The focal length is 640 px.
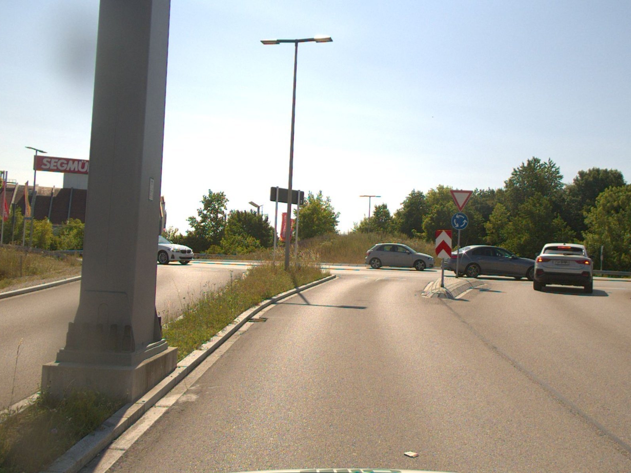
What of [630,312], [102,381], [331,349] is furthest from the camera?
[630,312]

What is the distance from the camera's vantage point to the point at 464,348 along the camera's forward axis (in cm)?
875

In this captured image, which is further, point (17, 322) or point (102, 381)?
point (17, 322)

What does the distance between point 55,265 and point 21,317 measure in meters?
18.4

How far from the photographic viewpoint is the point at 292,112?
22.4 m

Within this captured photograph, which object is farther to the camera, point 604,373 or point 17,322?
point 17,322

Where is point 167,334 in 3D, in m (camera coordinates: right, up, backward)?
(-1.81, -1.14, -7.79)

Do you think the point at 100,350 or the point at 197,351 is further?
the point at 197,351

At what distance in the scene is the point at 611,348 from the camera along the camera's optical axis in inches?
360

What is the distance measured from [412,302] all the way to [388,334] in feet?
17.4

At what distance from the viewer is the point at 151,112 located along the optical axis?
19.9 ft

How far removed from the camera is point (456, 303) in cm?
1514

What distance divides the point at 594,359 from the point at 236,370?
4.62 metres

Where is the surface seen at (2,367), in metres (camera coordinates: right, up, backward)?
(-3.44, -1.38, -7.01)

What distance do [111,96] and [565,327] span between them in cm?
872

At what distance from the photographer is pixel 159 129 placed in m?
6.46

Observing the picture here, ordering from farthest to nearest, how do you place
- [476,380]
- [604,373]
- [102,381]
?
[604,373] > [476,380] > [102,381]

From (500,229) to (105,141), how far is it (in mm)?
76634

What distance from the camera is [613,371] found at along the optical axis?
7402 mm

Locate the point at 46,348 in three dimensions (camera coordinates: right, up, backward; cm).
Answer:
(-343, -136, -814)

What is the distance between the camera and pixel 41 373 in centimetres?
665

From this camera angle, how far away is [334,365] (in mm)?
7409

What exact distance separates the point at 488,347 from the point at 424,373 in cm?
213
